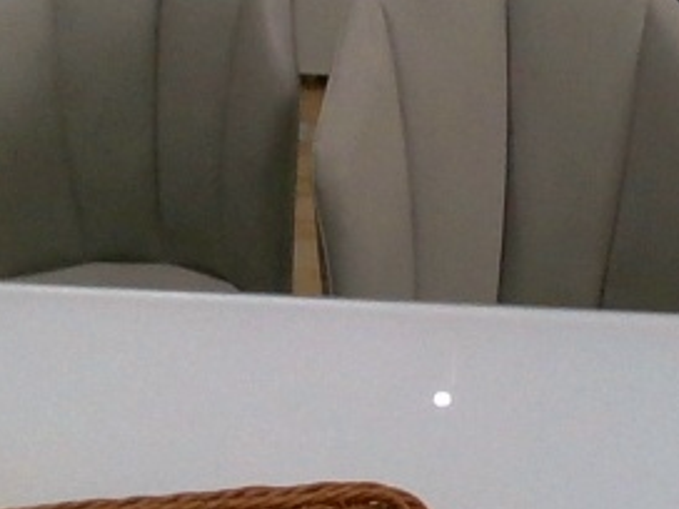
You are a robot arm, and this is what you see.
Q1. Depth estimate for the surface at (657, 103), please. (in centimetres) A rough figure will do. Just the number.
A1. 100

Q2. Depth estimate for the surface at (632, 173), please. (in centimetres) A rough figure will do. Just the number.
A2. 102

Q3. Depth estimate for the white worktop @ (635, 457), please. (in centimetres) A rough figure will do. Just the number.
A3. 66

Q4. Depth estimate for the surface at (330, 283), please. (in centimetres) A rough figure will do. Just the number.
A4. 100

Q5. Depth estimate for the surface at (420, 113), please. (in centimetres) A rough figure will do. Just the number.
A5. 102

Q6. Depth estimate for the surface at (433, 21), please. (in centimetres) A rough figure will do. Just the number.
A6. 101

